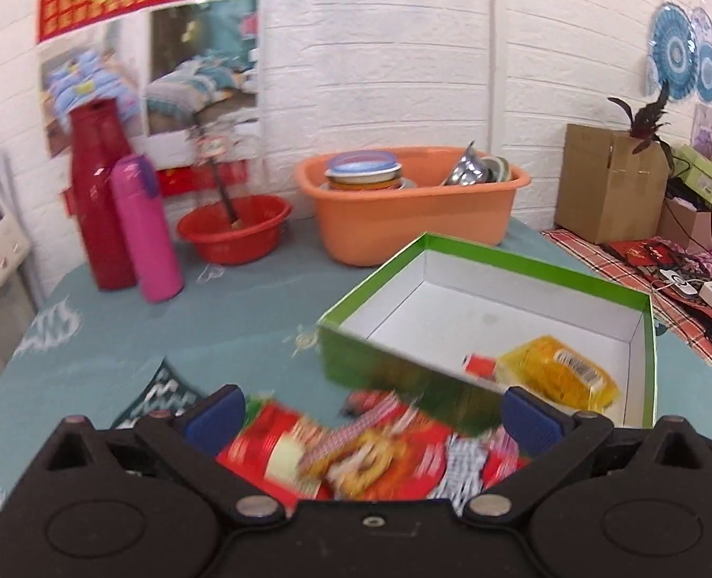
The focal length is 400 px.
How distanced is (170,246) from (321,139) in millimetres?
325

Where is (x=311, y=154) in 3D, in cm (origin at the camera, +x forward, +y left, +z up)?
(66.4, 7.9, 23.5)

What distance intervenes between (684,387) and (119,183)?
683 mm

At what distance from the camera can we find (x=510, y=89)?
2.172 feet

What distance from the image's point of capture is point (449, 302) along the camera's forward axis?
44.2cm

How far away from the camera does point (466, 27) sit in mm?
594

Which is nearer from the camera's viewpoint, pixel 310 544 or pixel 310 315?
pixel 310 544

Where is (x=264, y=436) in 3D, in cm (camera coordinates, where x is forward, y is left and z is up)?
(22.7, 5.7, -9.1)

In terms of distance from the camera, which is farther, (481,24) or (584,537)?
(481,24)

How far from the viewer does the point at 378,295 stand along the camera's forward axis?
393 millimetres

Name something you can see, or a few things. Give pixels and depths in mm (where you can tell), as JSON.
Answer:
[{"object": "cardboard box", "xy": [609, 183], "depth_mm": 638}, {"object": "yellow snack pack", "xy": [558, 372], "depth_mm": 282}, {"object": "red bowl", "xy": [234, 226]}, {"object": "red label", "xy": [479, 364], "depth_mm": 291}, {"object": "red jug", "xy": [99, 194], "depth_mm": 480}, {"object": "pink flask", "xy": [147, 236], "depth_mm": 454}]

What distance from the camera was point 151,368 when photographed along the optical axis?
37.1 centimetres

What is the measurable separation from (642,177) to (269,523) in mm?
887

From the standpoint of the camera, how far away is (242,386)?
0.346 meters

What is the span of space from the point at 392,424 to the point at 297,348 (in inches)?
7.44

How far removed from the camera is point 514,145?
0.721 meters

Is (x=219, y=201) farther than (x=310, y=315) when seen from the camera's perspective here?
Yes

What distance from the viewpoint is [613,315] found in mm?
350
